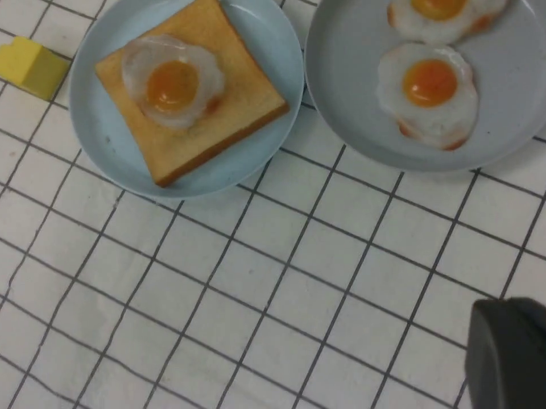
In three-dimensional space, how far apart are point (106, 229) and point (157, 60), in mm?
137 millimeters.
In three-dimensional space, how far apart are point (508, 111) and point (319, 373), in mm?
231 millimeters.
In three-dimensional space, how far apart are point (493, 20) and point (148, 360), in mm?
359 millimeters.
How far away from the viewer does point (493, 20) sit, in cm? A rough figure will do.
38 centimeters.
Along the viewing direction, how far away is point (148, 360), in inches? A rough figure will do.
15 inches.
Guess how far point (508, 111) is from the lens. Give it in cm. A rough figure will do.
37 centimeters.
